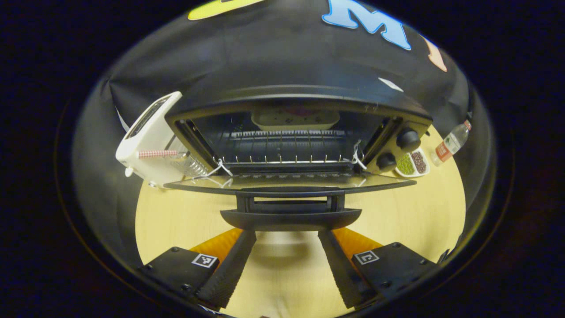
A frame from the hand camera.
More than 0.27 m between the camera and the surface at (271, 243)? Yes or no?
No
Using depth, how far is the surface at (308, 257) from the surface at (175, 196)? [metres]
Around 0.278 m
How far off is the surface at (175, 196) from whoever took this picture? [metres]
Around 0.223 m
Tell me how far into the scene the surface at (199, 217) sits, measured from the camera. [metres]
Around 0.197 m
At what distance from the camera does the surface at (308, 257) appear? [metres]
Around 0.158 m
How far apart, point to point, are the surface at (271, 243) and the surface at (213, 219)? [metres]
Around 0.104 m
